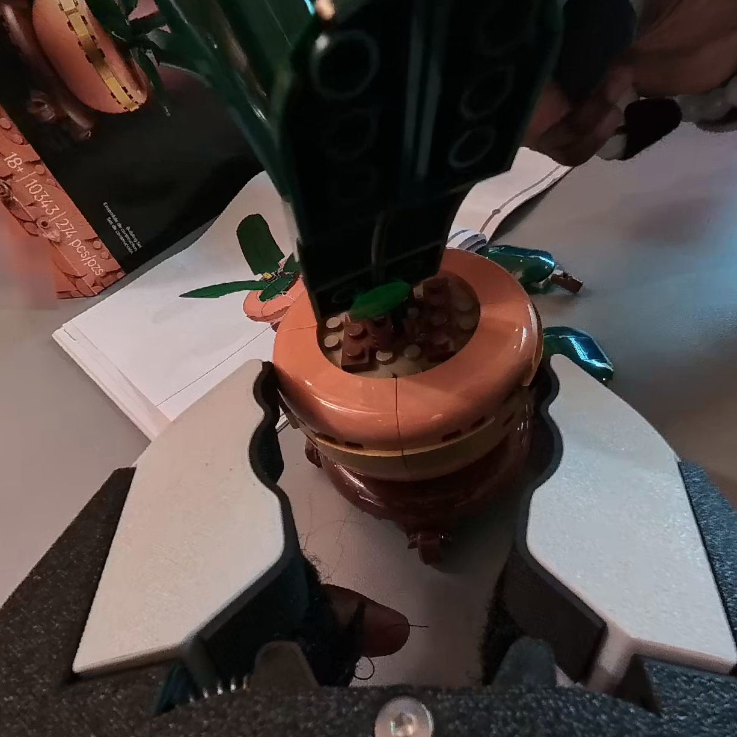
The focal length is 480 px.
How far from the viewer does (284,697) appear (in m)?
0.05

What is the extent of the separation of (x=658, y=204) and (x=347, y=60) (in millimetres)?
275

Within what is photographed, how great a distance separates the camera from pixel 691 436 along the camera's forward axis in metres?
0.17

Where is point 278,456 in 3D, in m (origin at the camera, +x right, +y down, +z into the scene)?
(-0.019, 0.020, 0.108)

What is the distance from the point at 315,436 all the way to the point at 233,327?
163mm

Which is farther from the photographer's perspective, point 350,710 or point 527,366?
point 527,366

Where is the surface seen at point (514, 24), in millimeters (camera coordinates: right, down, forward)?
(19, -43, 62)

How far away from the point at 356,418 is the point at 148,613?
0.06 meters

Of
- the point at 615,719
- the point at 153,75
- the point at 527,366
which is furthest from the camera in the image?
the point at 153,75

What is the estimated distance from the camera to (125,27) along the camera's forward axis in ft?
0.95

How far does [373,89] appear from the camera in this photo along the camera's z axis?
6.3cm

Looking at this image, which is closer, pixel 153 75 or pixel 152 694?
pixel 152 694

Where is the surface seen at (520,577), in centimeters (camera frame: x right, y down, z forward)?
(2.3, 3.2, 7.0)

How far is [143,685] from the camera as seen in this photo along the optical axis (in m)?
0.06

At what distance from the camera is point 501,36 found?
63 mm

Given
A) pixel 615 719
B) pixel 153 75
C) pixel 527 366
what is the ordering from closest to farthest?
1. pixel 615 719
2. pixel 527 366
3. pixel 153 75

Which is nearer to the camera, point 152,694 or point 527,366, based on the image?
point 152,694

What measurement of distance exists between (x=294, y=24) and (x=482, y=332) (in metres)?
0.08

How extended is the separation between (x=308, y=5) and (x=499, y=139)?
0.04 meters

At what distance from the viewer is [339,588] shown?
0.16 meters

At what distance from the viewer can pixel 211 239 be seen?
0.34m

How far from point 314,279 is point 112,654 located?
69 mm

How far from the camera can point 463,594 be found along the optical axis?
153 millimetres
